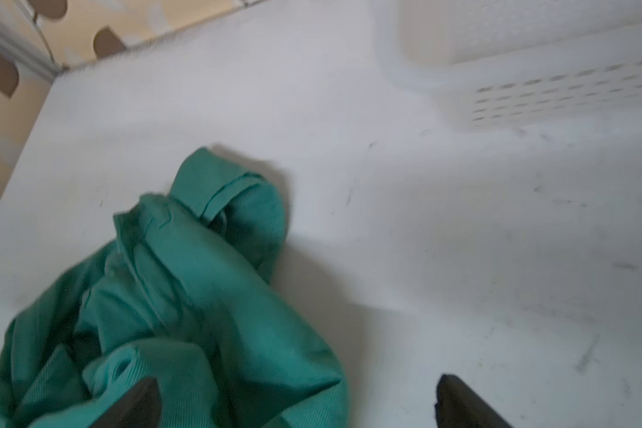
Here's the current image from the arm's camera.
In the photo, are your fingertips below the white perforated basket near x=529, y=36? Yes.
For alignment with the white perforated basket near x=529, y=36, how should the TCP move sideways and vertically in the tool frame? Right: 0.185 meters, up: 0.099 meters.
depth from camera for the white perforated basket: 0.239 meters.
